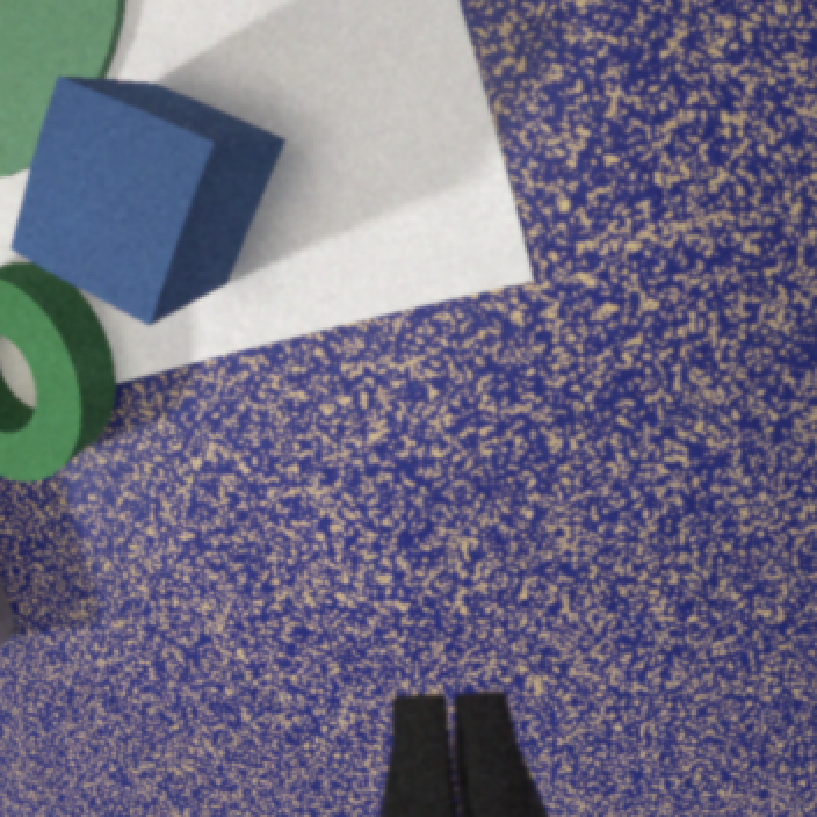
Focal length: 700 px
claw alignment to the roll of tape at (x=52, y=351)	Left by 10.2 centimetres / up by 4.6 centimetres
side shift to align with the coaster at (x=3, y=15)	Left by 12.1 centimetres
the cube at (x=140, y=193) target offset from the jaw tips	Left by 5.9 centimetres / up by 8.2 centimetres / forward by 5.1 centimetres
range to point (x=544, y=384) from gripper tips	9.8 centimetres
TCP centering move for point (x=741, y=453)	Right by 8.3 centimetres / up by 1.9 centimetres
